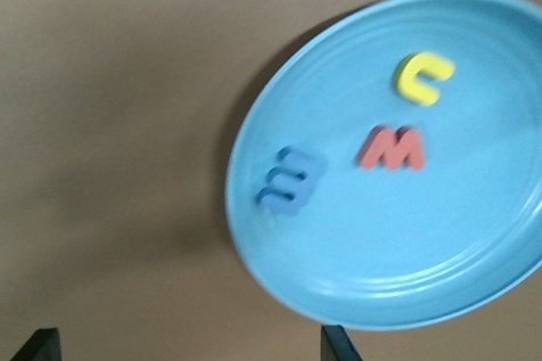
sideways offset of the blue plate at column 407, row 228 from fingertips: 12.5 cm right
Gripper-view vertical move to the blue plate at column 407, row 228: up
